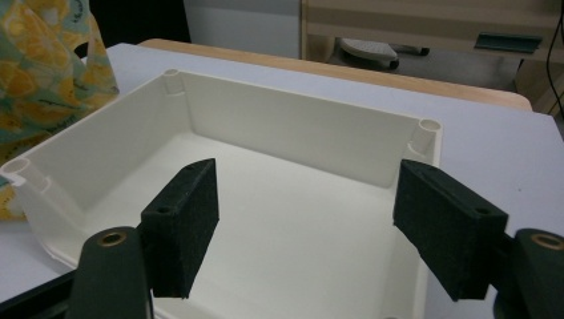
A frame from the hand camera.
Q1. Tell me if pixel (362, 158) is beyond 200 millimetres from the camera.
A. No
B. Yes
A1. B

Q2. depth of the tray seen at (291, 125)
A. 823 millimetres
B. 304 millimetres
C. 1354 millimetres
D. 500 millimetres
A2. B

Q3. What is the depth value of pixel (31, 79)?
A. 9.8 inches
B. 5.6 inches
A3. A

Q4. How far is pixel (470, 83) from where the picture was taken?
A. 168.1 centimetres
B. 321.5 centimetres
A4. A

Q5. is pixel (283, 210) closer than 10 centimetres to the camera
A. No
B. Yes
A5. A

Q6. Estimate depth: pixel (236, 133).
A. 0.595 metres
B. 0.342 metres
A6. B

